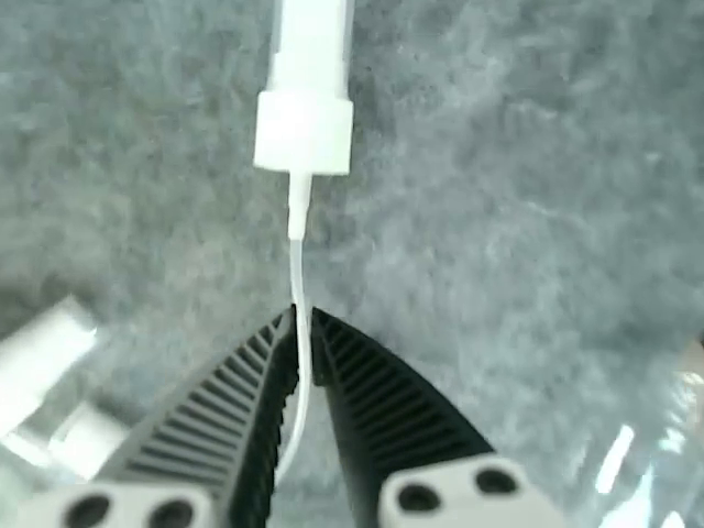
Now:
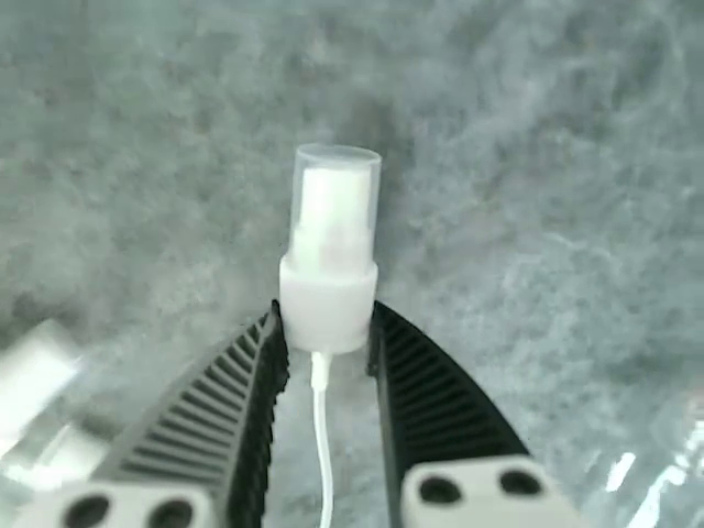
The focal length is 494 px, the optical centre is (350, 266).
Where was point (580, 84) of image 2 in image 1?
[540, 63]
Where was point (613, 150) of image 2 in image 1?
[576, 121]
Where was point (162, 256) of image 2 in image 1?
[174, 233]
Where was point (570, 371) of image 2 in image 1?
[559, 343]
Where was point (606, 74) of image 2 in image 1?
[563, 53]
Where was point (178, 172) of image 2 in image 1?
[190, 154]
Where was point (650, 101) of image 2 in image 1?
[606, 76]
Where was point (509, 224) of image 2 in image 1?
[487, 195]
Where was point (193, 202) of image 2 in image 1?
[202, 182]
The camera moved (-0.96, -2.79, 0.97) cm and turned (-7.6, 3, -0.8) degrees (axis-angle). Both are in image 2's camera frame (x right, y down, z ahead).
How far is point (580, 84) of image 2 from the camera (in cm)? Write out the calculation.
Match in image 1: (540, 63)
Lens distortion: small
With the camera's turn undone = (540, 63) rotated by (7.6, -3, 0.8) degrees = (526, -11)
Shift in y = -11 - 84 = -95 px
Pixels from centre = -11 - 266 = -277 px
Depth = (focal length × move down - pixels from centre × move ahead) / shift = (494 × (-2.79) - (-277) × 0.97) / (-95) = (-1378.26 - (-268.69)) / (-95) = -1109.57 / (-95) = 11.7 cm
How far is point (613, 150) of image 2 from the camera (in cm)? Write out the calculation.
Match in image 1: (576, 121)
Lens distortion: small
With the camera's turn undone = (576, 121) rotated by (7.6, -3, 0.8) degrees = (558, 54)
Shift in y = 54 - 150 = -96 px
Pixels from centre = 54 - 266 = -212 px
Depth = (focal length × move down - pixels from centre × move ahead) / shift = (494 × (-2.79) - (-212) × 0.97) / (-96) = (-1378.26 - (-205.64)) / (-96) = -1172.62 / (-96) = 12.2 cm
